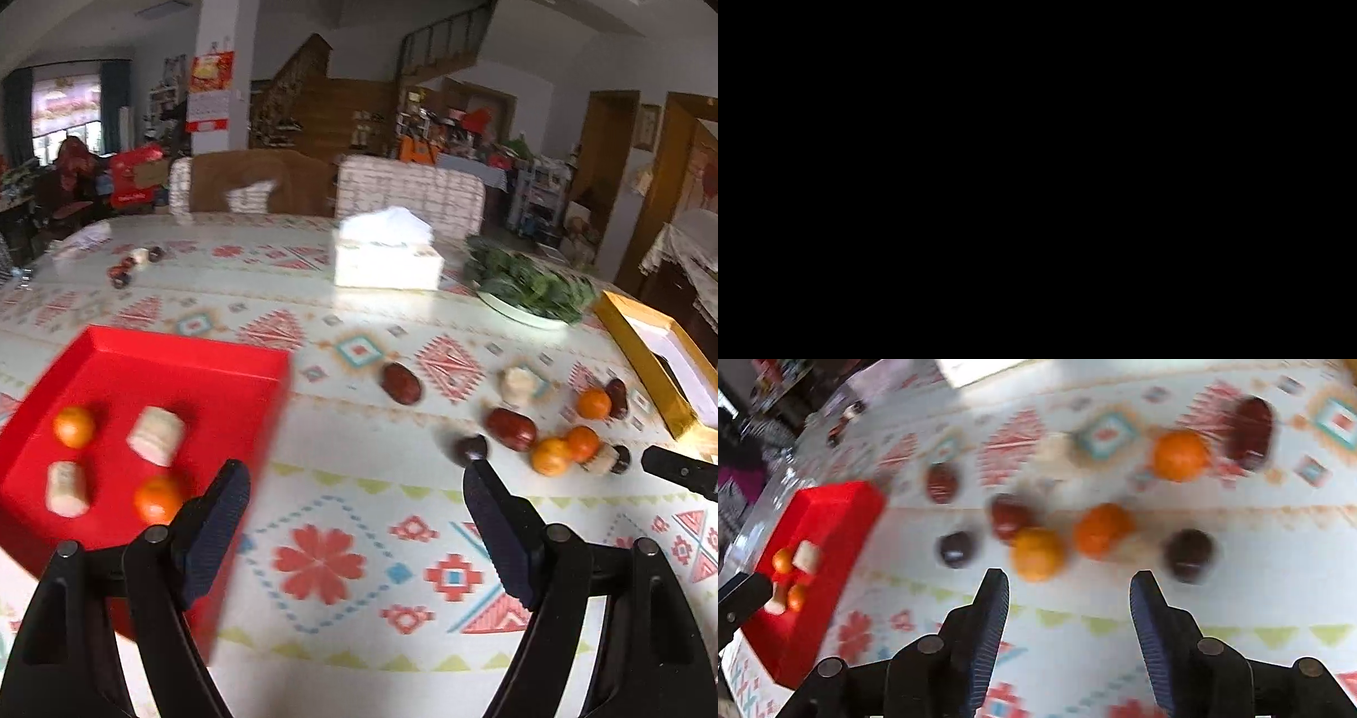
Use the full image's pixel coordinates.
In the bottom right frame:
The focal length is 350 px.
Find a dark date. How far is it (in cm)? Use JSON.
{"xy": [1189, 553], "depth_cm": 16.5}
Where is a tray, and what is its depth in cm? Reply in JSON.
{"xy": [827, 516], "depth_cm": 39.2}
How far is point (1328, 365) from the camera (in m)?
0.225
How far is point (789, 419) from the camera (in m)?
3.373
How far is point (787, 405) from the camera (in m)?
3.290
